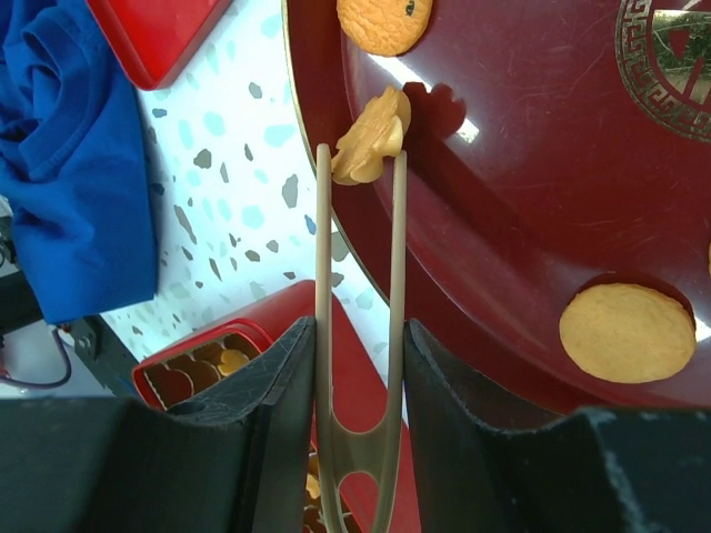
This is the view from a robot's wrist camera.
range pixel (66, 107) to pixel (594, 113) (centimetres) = 29.3
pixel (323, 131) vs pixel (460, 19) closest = pixel (460, 19)
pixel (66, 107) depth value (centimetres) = 26.7
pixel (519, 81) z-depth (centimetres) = 15.3
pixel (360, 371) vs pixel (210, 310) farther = pixel (210, 310)
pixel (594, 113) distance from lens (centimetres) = 14.3
